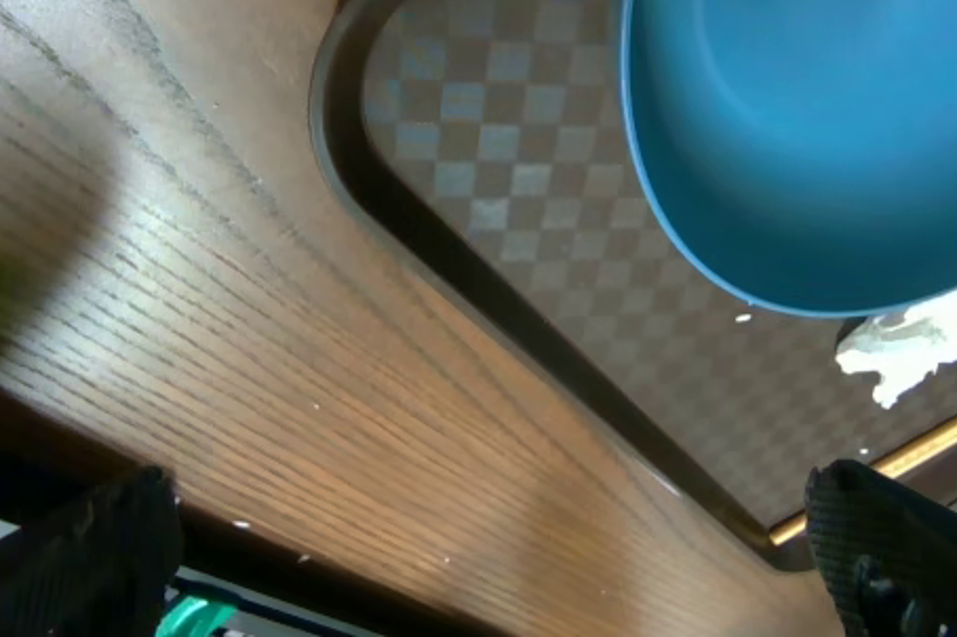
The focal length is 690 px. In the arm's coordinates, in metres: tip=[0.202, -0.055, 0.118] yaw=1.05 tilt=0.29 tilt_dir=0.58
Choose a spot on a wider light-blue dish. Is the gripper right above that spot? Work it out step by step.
Wider light-blue dish: pixel (888, 28)
Spot straight below the gripper: (371, 136)
Gap right in the image ≈ 0.165 m
Gap up in the image ≈ 0.024 m
Image right, in the arm's axes = (cos(yaw), sin(yaw)) = (cos(1.05), sin(1.05)) = (0.498, 0.867)
Image up, in the arm's axes = (-sin(yaw), cos(yaw)) = (-0.867, 0.498)
Move = gap right × image right + gap up × image up = 0.165 × (0.498, 0.867) + 0.024 × (-0.867, 0.498) = (0.061, 0.155) m
Target = tip + move = (0.202, -0.055) + (0.061, 0.155) = (0.263, 0.100) m
Distance to move = √(0.061² + 0.155²) = 0.167 m
Lined up (within 0.02 m)? 0.167 ≥ 0.02, so no
